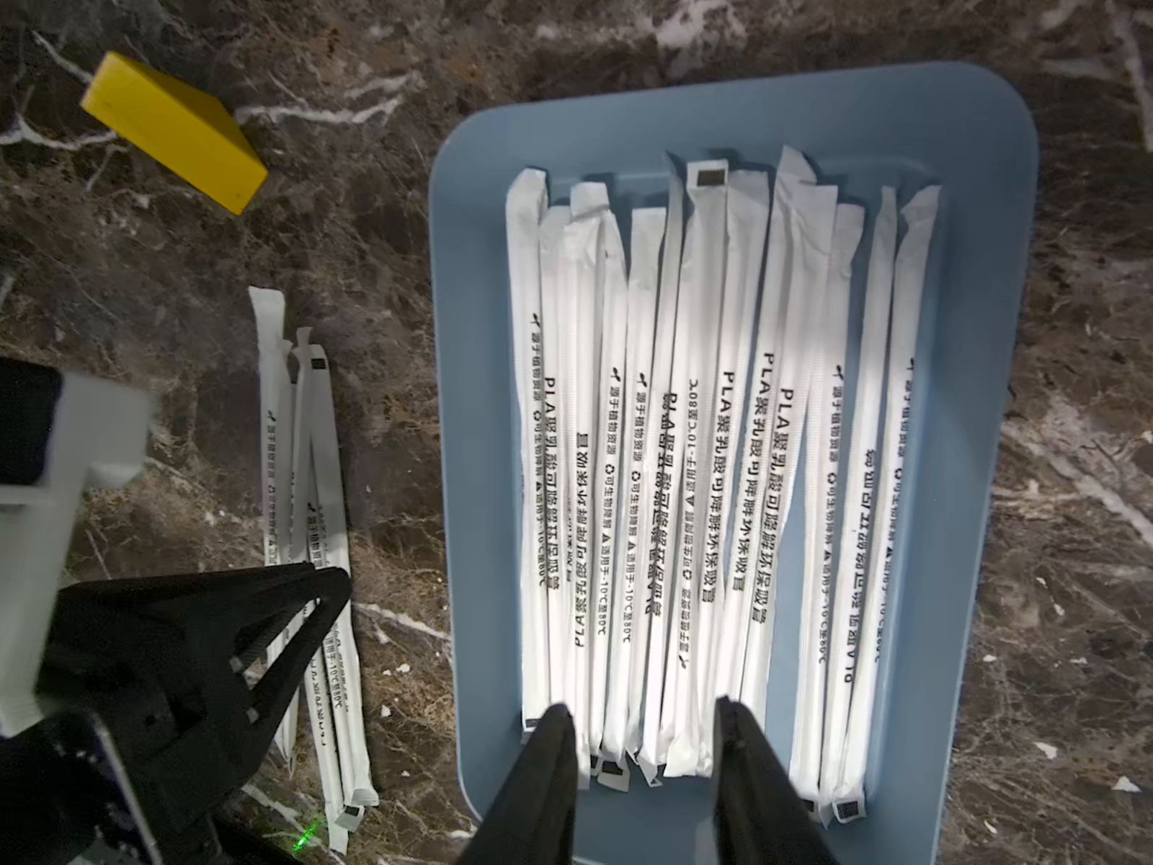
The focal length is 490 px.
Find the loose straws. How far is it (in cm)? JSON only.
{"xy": [307, 486], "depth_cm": 25.3}
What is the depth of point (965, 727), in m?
0.197
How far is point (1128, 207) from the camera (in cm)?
15.9
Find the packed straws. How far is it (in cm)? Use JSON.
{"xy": [703, 450], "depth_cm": 19.2}
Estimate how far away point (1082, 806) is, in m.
0.191
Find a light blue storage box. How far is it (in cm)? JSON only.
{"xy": [778, 112], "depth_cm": 15.3}
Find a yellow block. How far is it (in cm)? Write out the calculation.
Location: (171, 132)
Opposite edges: (157, 160), (203, 92)
Apparent size = √((203 − 157)² + (160 − 92)²) = 82 px
True size ≈ 3.6 cm
Distance from the camera = focal length × true size / apparent size = 490 × 3.6 / 82 = 21.5 cm
